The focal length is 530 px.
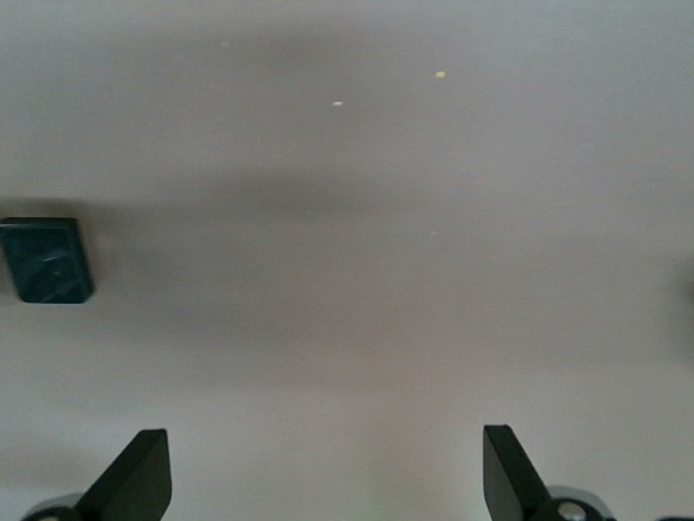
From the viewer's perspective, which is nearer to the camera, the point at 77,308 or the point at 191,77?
the point at 191,77

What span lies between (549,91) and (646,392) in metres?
0.315

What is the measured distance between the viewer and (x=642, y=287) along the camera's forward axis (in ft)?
1.525

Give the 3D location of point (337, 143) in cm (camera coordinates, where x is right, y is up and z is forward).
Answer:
(-0.8, 9.7, 43.8)

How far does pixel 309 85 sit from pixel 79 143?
211 millimetres

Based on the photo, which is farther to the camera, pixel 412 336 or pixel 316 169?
pixel 412 336

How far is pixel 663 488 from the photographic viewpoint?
56.7 cm

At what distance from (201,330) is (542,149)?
0.361m

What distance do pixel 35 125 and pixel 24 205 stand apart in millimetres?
80

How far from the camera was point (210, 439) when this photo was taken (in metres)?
0.603

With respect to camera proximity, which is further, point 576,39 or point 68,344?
point 68,344

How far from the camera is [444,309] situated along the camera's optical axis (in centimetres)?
49.7

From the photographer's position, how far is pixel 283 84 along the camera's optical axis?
421 millimetres

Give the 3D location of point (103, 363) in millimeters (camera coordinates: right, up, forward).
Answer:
(-257, -109, 571)

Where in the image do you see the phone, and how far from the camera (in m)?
(46, 259), 0.498 m

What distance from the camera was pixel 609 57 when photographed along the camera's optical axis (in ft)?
1.262

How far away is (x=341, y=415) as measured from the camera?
1.861 feet

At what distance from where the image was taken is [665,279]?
45.9cm
